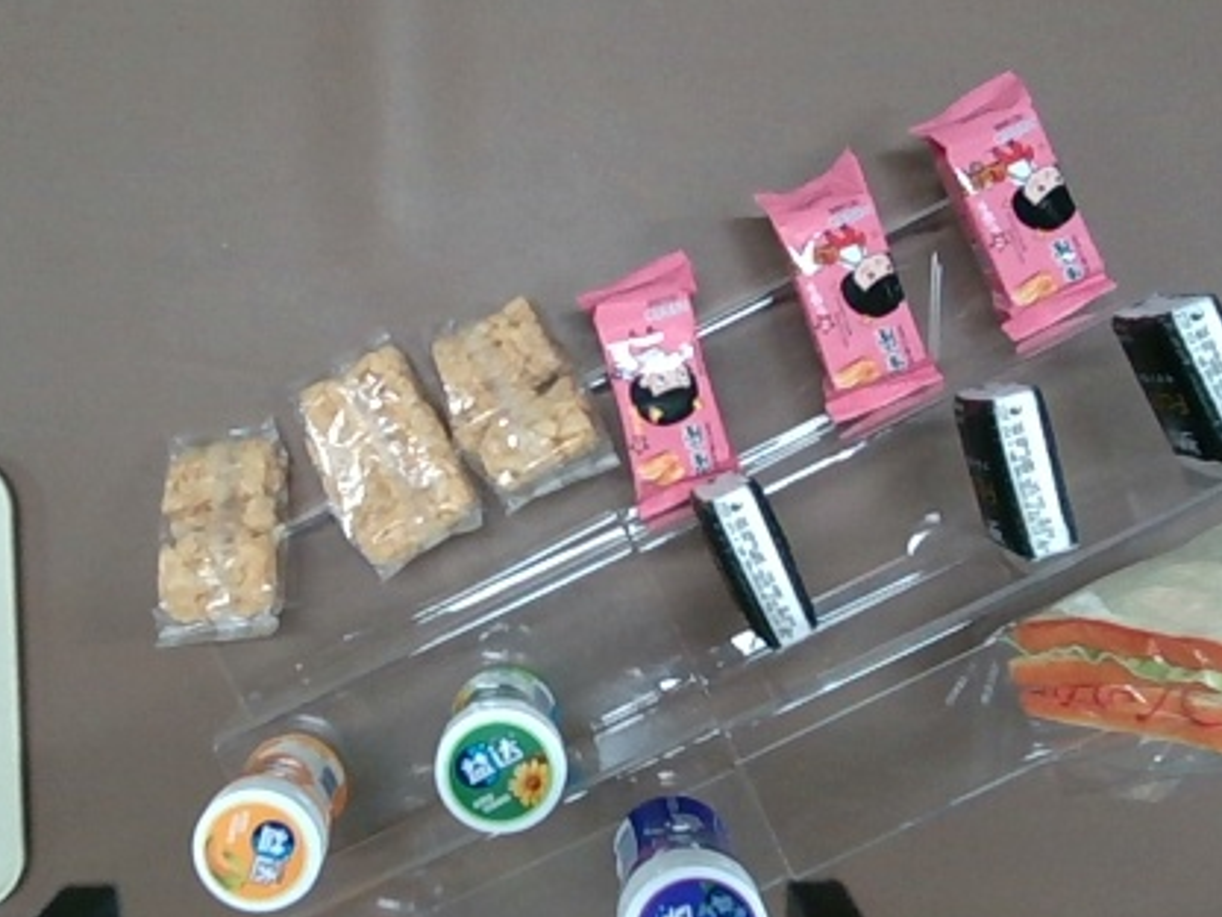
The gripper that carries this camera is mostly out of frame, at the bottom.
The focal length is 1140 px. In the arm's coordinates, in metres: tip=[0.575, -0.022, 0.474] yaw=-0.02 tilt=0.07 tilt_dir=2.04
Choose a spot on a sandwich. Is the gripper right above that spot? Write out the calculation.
Sandwich: pixel (1217, 642)
Going straight down, the gripper lands at: (550, 538)
Error right in the picture ≈ 0.236 m
Error up in the picture ≈ -0.016 m
Picture right, in the arm's axes = (cos(yaw), sin(yaw)) = (cos(-0.02), sin(-0.02)) = (1.000, -0.020)
Picture up, in the arm's axes = (-sin(yaw), cos(yaw)) = (0.020, 1.000)
Move = error right × picture right + error up × picture up = 0.236 × (1.000, -0.020) + (-0.016) × (0.020, 1.000) = (0.236, -0.021) m
New position = tip + move = (0.575, -0.022) + (0.236, -0.021) = (0.811, -0.043) m
Distance to move = √(0.236² + (-0.021)²) = 0.237 m
Lined up (within 0.02 m)? 0.237 ≥ 0.02, so no
